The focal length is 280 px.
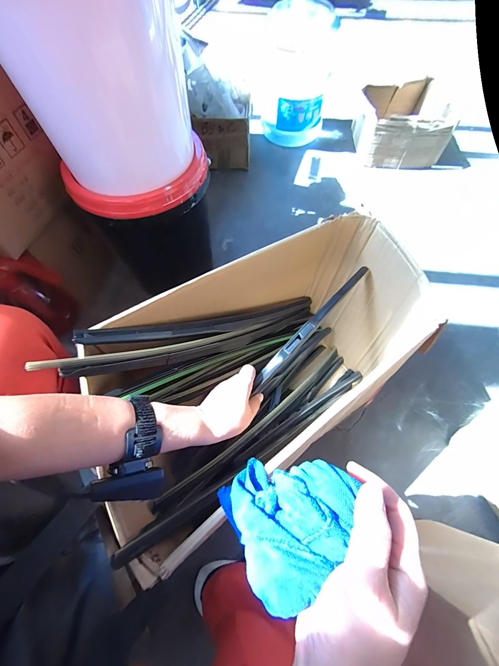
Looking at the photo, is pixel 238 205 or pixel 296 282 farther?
pixel 238 205

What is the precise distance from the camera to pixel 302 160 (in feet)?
3.682

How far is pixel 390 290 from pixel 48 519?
0.627m

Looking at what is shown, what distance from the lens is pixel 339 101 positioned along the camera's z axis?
1163 mm

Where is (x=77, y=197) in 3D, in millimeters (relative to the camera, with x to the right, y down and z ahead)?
(-333, -261, 549)

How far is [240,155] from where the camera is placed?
1.058 metres

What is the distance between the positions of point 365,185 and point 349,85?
40.2 centimetres

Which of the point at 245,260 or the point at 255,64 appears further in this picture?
the point at 255,64

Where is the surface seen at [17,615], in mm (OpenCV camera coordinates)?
(-208, 253, 255)

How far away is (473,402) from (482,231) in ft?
2.036

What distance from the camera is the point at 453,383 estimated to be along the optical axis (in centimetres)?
74.0

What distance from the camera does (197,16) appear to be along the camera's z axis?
1.700 metres

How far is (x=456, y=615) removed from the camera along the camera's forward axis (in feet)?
0.826

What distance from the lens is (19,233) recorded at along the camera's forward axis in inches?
22.44

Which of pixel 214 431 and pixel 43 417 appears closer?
pixel 43 417

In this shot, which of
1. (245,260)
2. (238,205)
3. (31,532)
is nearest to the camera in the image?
(31,532)

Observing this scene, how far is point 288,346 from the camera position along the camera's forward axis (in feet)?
1.407

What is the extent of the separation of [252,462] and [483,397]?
0.707 m

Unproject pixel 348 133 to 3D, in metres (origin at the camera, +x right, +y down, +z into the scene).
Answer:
(0.432, -0.871, 1.242)

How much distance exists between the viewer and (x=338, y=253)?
609 millimetres

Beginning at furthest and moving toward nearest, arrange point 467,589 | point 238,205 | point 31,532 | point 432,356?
point 238,205 > point 432,356 > point 31,532 > point 467,589

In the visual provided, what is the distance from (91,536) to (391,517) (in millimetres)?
372

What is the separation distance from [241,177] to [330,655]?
1.219 meters
